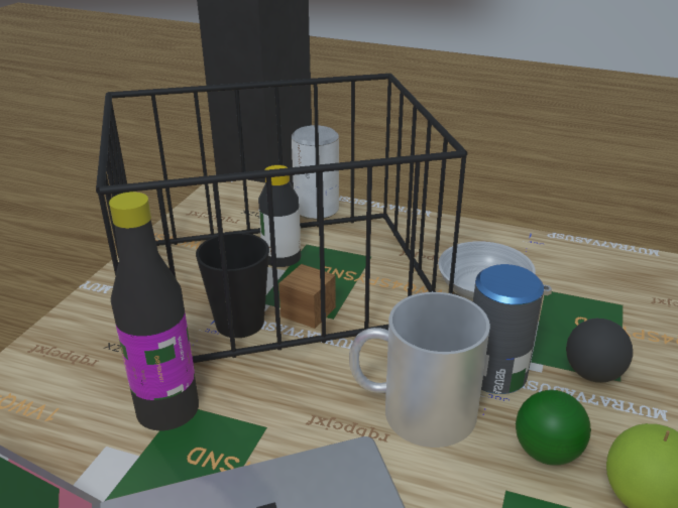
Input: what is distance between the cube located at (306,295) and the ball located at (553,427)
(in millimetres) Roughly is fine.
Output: about 310 mm
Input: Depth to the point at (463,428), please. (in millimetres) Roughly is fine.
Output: about 645 mm
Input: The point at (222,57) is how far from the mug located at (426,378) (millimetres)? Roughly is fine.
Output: about 1442 mm
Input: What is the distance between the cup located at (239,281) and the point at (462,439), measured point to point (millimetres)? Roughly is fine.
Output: about 278 mm
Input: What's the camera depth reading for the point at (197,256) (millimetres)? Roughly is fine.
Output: about 748 mm
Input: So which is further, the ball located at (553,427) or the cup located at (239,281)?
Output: the cup
